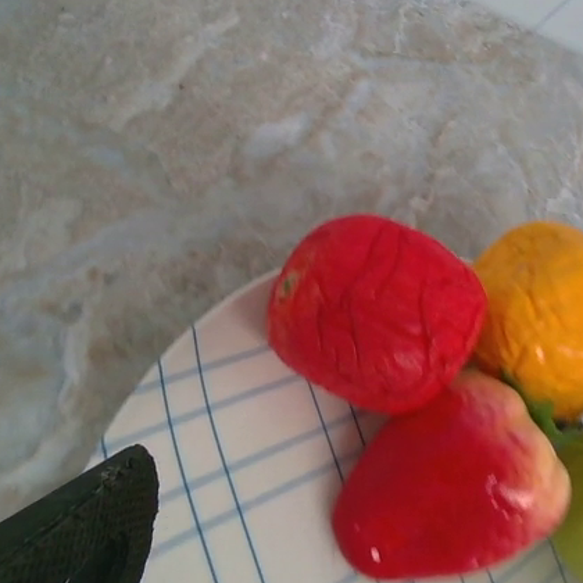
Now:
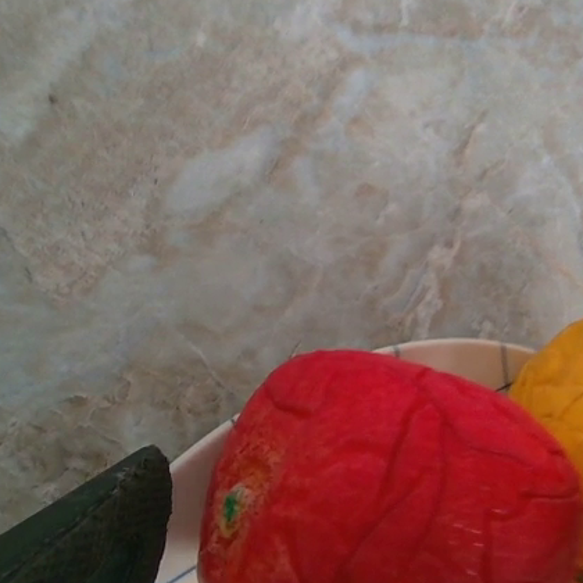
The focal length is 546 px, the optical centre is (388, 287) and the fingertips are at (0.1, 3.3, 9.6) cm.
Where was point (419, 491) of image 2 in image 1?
[385, 262]
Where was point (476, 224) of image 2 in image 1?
[445, 186]
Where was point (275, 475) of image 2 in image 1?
[312, 259]
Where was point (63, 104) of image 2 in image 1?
[186, 89]
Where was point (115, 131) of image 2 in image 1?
[215, 106]
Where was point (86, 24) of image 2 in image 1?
[199, 44]
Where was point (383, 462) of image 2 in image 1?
[367, 248]
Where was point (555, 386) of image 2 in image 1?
[486, 268]
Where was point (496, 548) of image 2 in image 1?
[427, 298]
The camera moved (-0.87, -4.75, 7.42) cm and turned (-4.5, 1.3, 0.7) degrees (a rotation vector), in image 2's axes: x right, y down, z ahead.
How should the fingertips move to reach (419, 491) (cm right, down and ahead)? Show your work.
Match in image 1: (385, 262)
Lens distortion: small
Without the rotation = (385, 262) rotated by (4.5, -1.3, -0.7) degrees = (372, 219)
Disparity in y = 219 − 491 = -272 px
Pixels from centre = 219 − 287 = -68 px
Depth = (focal length × move down − pixels from centre × move ahead) ÷ disparity = (546 × (-4.75) − (-68) × 7.42) ÷ (-272) = (-2593.5 − (-504.56)) ÷ (-272) = -2088.94 ÷ (-272) = 7.7 cm
Right of the camera = (x − centre x) × depth ÷ focal length = (419 − 388) × 7.7 ÷ 546 = 0.4 cm
Down from the camera = (y − centre y) × depth ÷ focal length = (491 − 287) × 7.7 ÷ 546 = 2.9 cm
From the fingertips = (right, down, depth) − fingertips = (0.4, 2.9, 7.7) − (0.1, 3.3, 9.6) = (0.3, -0.4, -1.9) cm
Between the fingers? maybe
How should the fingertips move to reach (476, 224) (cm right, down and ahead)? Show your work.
Match in image 1: (445, 186)
Lens distortion: small
Without the rotation = (445, 186) rotated by (4.5, -1.3, -0.7) degrees = (432, 141)
Disparity in y = 141 − 224 = -83 px
Pixels from centre = 141 − 287 = -146 px
Depth = (focal length × move down − pixels from centre × move ahead) ÷ disparity = (546 × (-4.75) − (-146) × 7.42) ÷ (-83) = (-2593.5 − (-1083.32)) ÷ (-83) = -1510.18 ÷ (-83) = 18.2 cm
Right of the camera = (x − centre x) × depth ÷ focal length = (476 − 388) × 18.2 ÷ 546 = 2.9 cm
Down from the camera = (y − centre y) × depth ÷ focal length = (224 − 287) × 18.2 ÷ 546 = -2.1 cm
From the fingertips = (right, down, depth) − fingertips = (2.9, -2.1, 18.2) − (0.1, 3.3, 9.6) = (2.8, -5.4, 8.6) cm
Between the fingers? no
